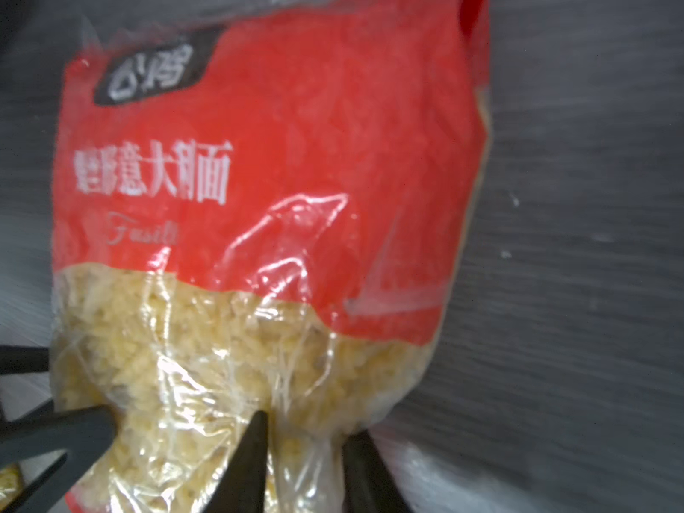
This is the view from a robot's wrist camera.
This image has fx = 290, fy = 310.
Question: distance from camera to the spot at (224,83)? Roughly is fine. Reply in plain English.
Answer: The spot at (224,83) sits about 70 millimeters away.

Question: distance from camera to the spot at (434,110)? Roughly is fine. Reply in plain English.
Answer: The spot at (434,110) sits about 67 millimeters away.

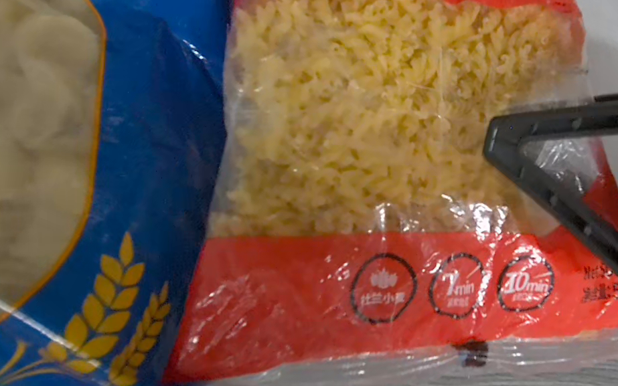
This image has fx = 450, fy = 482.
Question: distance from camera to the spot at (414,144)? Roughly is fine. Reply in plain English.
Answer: The spot at (414,144) sits about 162 millimeters away.

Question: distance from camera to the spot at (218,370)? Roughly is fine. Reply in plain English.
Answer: The spot at (218,370) sits about 140 millimeters away.

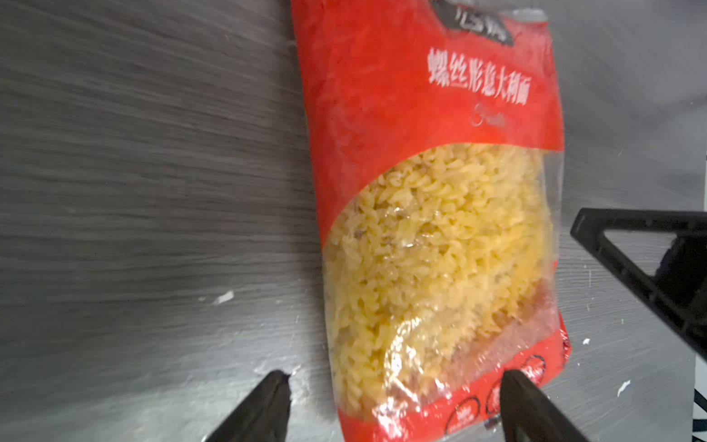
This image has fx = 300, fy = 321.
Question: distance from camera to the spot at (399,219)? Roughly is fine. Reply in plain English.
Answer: The spot at (399,219) sits about 120 millimeters away.

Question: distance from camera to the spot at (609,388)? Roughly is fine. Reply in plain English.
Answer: The spot at (609,388) sits about 296 millimeters away.

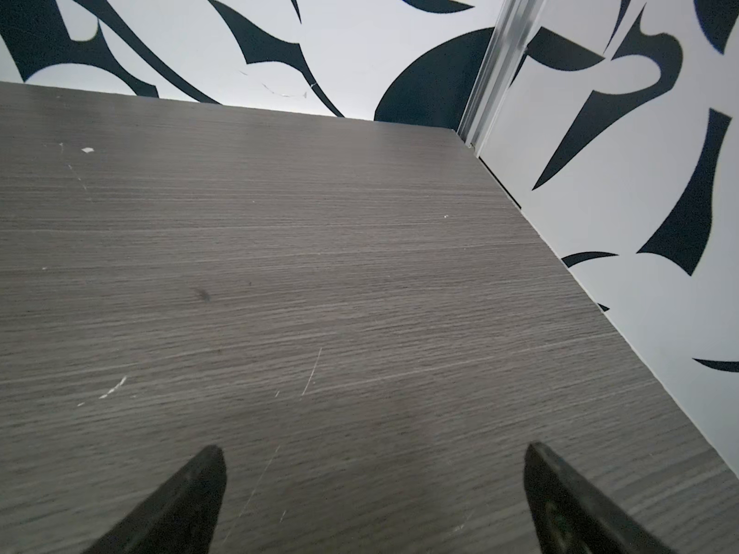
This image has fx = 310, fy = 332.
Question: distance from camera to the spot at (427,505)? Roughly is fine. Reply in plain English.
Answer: The spot at (427,505) sits about 135 millimeters away.

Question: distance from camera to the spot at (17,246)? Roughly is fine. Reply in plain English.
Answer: The spot at (17,246) sits about 190 millimeters away.

